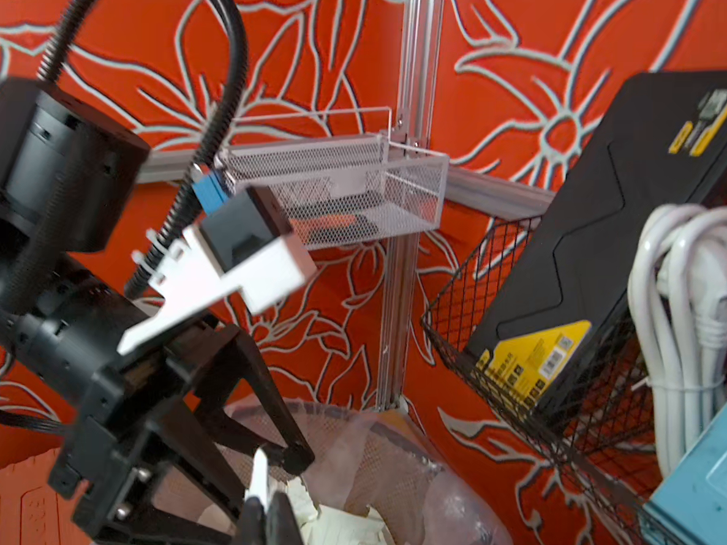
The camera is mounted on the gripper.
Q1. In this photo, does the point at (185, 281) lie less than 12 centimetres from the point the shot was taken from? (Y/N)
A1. N

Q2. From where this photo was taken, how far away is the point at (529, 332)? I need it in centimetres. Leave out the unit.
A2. 34.9

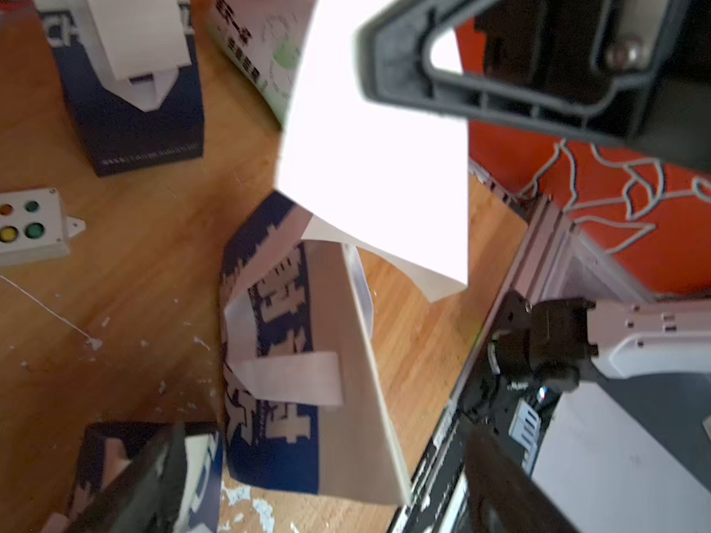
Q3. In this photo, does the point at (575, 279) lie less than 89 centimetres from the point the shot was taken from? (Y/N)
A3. Y

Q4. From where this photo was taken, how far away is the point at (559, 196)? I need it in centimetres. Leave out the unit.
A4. 70.3

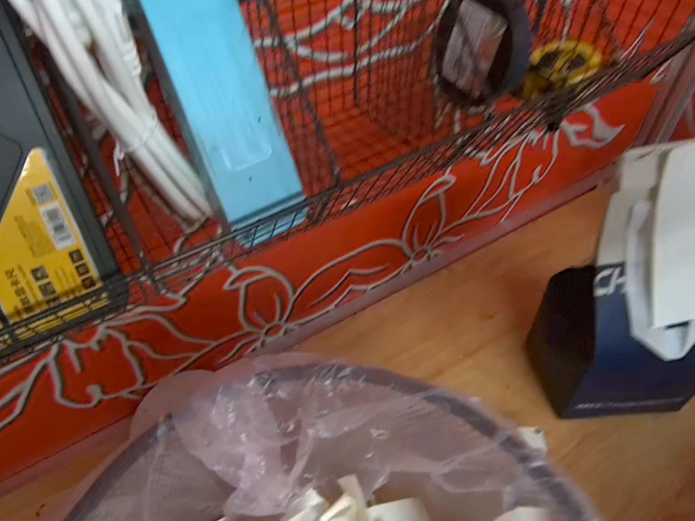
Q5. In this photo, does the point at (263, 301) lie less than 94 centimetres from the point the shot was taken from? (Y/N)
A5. Y

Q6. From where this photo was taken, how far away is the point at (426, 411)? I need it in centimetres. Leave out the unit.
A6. 21.9

